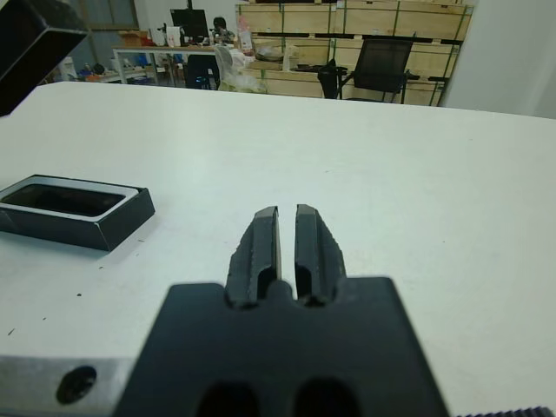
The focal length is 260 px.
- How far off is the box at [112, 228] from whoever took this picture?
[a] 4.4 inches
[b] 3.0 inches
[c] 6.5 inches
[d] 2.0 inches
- c
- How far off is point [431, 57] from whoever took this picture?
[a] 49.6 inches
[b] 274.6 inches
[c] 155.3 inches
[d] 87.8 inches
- d
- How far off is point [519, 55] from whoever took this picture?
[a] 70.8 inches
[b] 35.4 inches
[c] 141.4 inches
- a
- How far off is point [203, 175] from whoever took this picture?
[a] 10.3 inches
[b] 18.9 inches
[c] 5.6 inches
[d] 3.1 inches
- a
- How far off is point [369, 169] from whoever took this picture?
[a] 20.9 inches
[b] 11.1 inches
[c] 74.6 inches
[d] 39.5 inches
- b
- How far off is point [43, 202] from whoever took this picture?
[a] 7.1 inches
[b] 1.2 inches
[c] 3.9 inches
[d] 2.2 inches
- a
